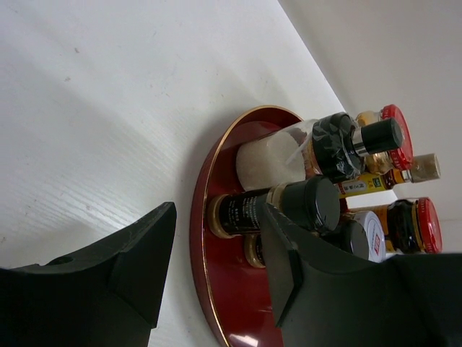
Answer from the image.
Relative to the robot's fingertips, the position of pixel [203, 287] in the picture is lower.
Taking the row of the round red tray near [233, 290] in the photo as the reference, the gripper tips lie above it.
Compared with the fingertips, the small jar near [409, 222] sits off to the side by 8.0 inches to the right.
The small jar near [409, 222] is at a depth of 11.8 inches.
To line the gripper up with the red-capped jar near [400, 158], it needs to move 6.4 inches to the right.
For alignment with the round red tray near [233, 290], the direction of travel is right.
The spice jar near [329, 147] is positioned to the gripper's right.
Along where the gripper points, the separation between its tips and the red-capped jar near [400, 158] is 3.6 inches.
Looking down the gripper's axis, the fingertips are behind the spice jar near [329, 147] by 3.0 inches.
